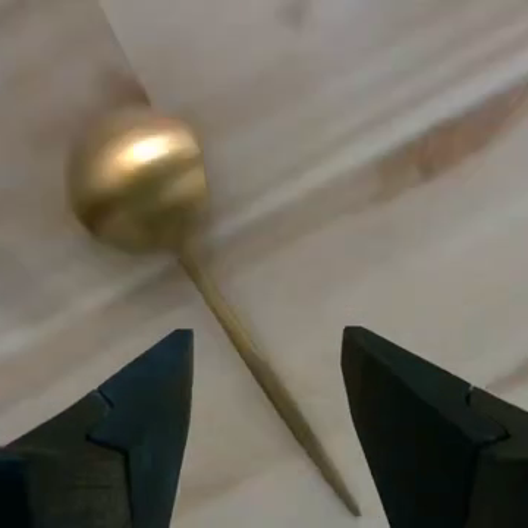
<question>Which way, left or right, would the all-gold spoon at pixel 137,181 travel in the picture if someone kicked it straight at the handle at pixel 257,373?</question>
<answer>Right</answer>
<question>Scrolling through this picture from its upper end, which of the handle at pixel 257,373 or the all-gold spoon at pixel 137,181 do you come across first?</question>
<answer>The all-gold spoon</answer>
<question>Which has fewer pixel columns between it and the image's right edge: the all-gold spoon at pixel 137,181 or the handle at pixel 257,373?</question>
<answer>The handle</answer>
